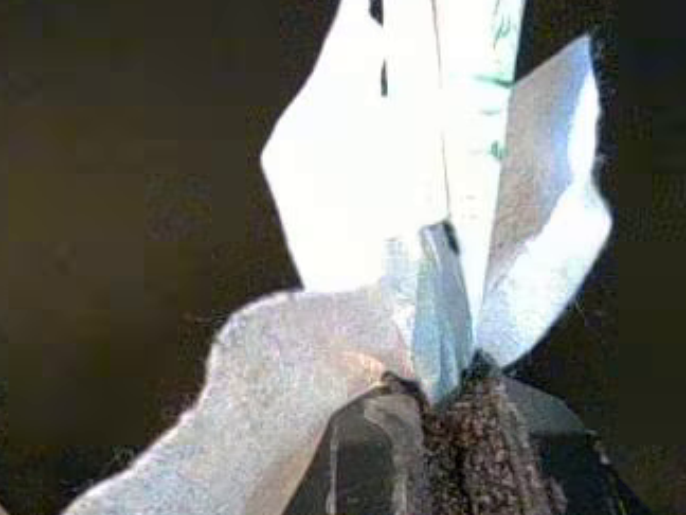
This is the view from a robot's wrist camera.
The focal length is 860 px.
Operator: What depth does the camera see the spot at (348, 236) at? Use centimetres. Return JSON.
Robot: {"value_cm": 10.4}
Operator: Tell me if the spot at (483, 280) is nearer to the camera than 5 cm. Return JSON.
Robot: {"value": false}
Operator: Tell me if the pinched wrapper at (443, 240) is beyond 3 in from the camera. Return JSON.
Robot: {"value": true}
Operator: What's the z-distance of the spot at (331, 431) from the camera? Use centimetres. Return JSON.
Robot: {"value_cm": 8.3}
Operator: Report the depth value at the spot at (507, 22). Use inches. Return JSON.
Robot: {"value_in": 3.5}
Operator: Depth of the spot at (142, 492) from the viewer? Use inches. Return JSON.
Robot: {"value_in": 3.7}
